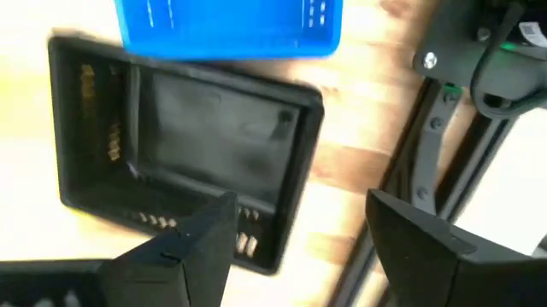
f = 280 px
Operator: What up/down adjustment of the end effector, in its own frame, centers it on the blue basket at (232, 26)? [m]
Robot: up 0.073 meters
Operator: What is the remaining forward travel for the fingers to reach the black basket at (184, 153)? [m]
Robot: 0.138 meters
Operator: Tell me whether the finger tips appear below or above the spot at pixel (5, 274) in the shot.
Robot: above
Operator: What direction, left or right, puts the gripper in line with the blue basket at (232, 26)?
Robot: left
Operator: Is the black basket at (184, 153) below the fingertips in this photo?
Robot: no
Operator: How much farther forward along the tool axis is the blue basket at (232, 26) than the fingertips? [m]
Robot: 0.133 meters
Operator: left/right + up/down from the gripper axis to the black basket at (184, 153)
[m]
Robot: left 0.096 meters / down 0.032 meters
